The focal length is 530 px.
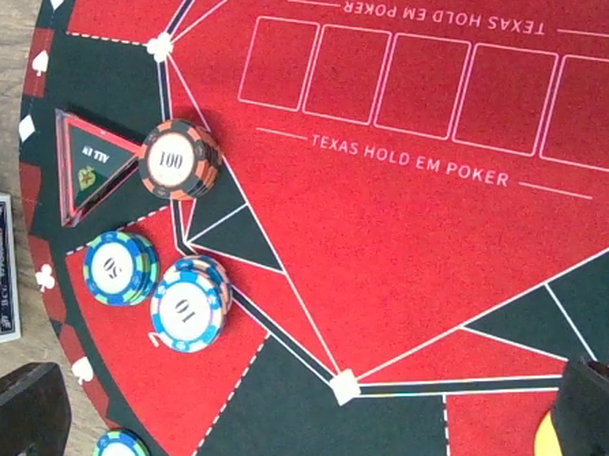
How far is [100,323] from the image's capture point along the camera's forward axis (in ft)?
0.994

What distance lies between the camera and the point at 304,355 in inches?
10.27

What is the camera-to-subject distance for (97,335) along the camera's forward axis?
303 millimetres

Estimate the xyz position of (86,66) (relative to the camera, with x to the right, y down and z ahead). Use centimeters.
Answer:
(-13.0, -9.7, 31.1)

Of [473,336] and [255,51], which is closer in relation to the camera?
[473,336]

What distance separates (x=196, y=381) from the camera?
0.281 m

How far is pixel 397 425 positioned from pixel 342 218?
0.098m

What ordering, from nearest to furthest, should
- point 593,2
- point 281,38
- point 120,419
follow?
point 593,2, point 281,38, point 120,419

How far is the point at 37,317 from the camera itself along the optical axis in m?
0.321

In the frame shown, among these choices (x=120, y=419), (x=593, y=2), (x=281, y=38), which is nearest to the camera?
(x=593, y=2)

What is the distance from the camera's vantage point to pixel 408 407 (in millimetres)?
243

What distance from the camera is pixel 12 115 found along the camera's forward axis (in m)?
0.333

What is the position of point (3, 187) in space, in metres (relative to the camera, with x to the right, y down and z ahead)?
(-0.192, -0.026, 0.334)

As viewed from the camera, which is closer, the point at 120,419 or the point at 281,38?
the point at 281,38

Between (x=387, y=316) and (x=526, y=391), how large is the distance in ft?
0.215

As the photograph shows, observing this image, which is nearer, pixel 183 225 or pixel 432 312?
pixel 432 312

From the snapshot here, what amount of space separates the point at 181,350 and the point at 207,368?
0.021m

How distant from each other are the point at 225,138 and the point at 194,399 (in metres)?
0.138

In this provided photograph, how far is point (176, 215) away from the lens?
0.943ft

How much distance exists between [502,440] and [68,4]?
1.097 feet

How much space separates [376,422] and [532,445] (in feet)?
0.216

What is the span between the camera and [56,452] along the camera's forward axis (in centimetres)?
9.4

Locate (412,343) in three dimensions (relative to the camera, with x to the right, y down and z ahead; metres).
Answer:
(0.049, 0.052, 0.243)
